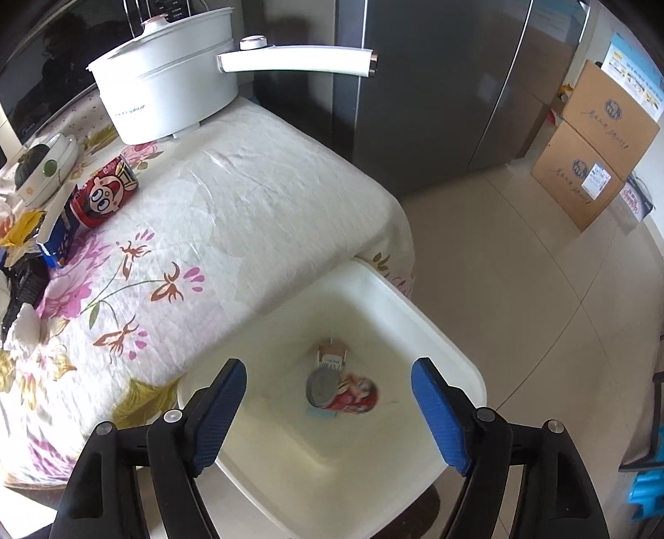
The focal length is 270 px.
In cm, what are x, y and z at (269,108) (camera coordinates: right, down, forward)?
(-17.1, -45.5, 63.1)

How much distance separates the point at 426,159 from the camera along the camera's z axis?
0.52 m

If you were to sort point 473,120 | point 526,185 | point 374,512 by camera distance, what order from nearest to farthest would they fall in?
1. point 374,512
2. point 473,120
3. point 526,185

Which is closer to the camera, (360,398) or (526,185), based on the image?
(360,398)

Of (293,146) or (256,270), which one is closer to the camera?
(256,270)

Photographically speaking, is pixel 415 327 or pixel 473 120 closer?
pixel 415 327

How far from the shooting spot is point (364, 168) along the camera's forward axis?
460mm

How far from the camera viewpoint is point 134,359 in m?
0.15

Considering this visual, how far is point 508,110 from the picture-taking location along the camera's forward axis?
0.50 m

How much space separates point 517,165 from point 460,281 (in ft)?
2.27

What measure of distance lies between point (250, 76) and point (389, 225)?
28.06 inches

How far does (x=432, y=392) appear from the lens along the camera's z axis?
0.09 metres

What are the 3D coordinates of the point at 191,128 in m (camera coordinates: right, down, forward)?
(-0.202, -0.212, 0.309)

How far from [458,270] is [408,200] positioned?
21.6cm

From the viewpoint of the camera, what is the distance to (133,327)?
0.540 ft

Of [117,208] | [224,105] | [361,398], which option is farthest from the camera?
[361,398]

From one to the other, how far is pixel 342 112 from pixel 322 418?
0.50m

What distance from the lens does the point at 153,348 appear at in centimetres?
15.7

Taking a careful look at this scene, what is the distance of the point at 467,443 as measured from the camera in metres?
0.06

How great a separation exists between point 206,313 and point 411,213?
558 mm

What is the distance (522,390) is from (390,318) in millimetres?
444

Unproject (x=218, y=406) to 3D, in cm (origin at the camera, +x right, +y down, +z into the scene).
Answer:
(-4.0, 4.7, 7.8)

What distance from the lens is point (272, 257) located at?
0.20m
